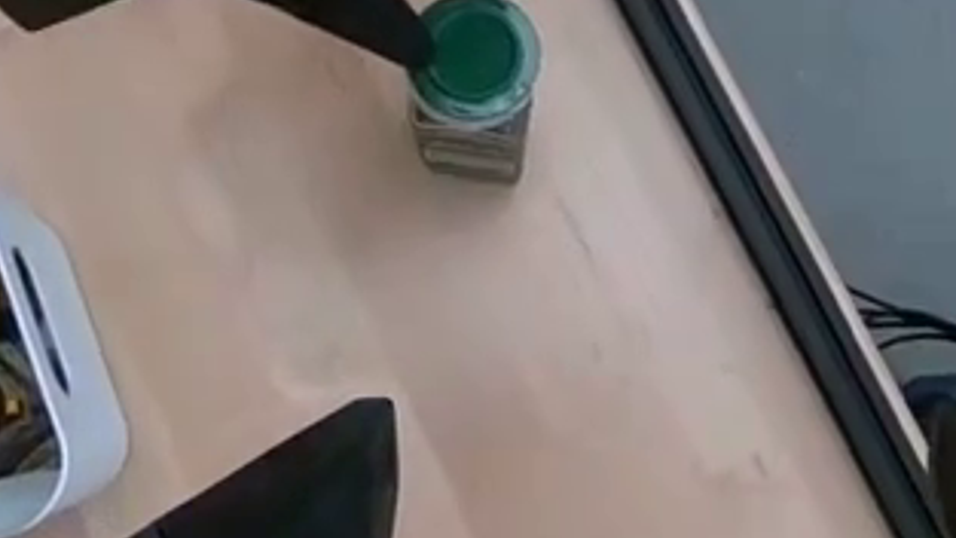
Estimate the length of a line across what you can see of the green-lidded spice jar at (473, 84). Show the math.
True span ≈ 4.0 cm
Endpoints: (413, 75), (534, 93)
Span in the image = √((534 − 413)² + (93 − 75)²) = 122 px
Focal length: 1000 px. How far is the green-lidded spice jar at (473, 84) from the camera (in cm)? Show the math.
Distance = focal length × true span / span in the image = 1000 × 4.0 / 122 = 32.8 cm
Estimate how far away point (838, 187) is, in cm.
128.6
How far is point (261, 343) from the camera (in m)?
0.415
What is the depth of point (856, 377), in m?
0.417
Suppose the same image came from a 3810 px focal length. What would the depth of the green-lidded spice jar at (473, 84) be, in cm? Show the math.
Distance = focal length × true span / span in the image = 3810 × 4.0 / 122 = 124.9 cm
